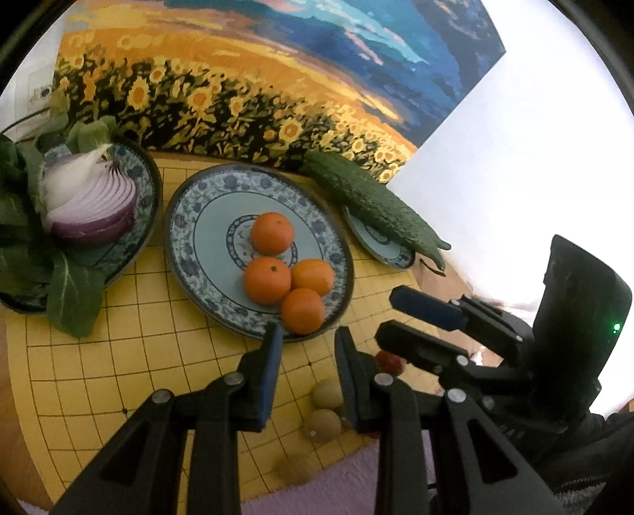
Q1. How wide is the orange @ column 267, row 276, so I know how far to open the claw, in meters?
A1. About 0.033 m across.

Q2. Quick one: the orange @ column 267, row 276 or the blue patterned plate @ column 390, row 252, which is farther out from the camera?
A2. The blue patterned plate, I'd say.

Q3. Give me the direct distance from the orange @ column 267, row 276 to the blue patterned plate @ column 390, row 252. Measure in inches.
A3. I get 8.6 in.

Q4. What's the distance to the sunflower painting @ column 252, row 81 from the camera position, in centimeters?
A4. Around 17.6 cm.

